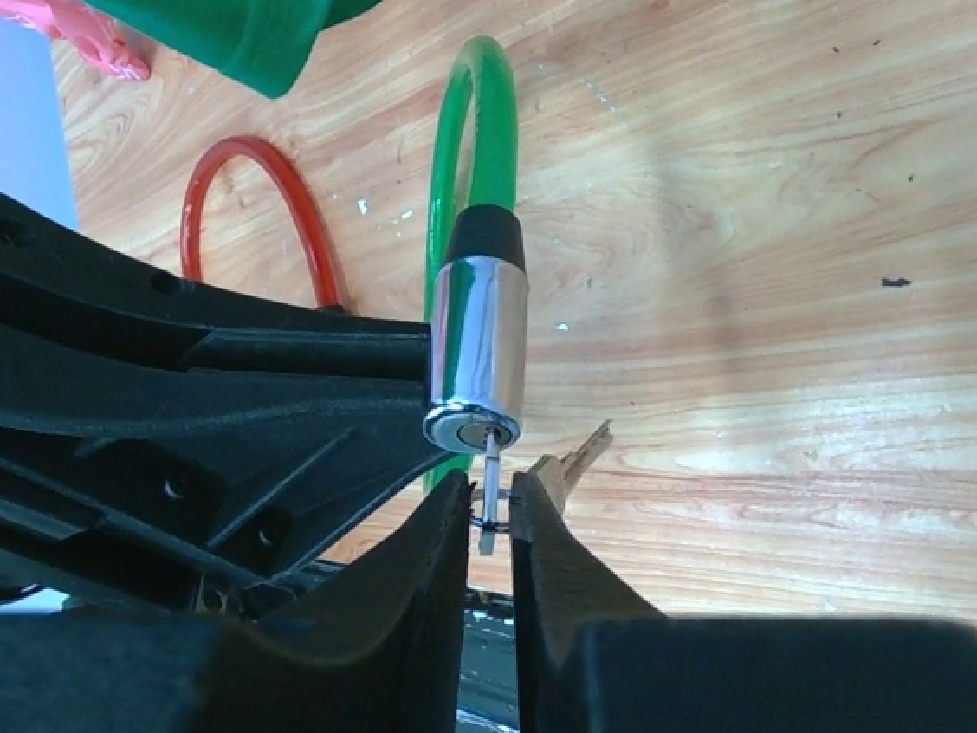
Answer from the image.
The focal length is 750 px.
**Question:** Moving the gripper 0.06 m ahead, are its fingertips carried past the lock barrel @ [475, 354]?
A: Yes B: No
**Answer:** A: Yes

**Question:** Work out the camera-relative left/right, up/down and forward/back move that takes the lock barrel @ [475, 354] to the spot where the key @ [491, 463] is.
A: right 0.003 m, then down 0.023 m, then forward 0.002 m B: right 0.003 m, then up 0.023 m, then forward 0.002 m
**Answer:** A: right 0.003 m, then down 0.023 m, then forward 0.002 m

